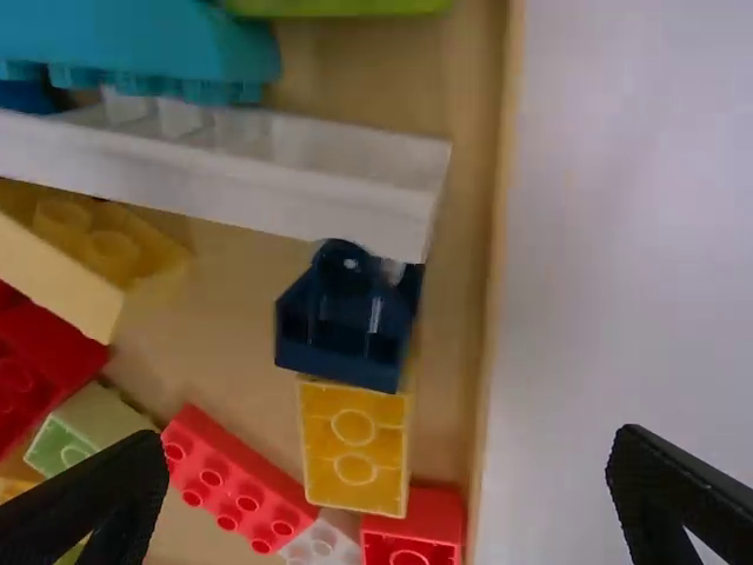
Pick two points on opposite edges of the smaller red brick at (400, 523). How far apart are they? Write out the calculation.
Actual size: about 3.4 cm
Edges: (361, 523), (465, 523)
Size in the image = 465 - 361 = 104 px
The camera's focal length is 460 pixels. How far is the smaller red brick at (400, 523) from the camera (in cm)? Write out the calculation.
Distance from the camera = focal length * actual size / size in the image = 460 * 3.4 / 104 = 15.0 cm
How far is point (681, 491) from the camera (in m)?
0.072
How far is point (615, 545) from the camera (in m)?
0.164
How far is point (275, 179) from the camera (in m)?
0.089
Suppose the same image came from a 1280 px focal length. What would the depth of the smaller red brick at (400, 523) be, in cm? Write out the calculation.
Distance from the camera = focal length * actual size / size in the image = 1280 * 3.4 / 104 = 41.8 cm
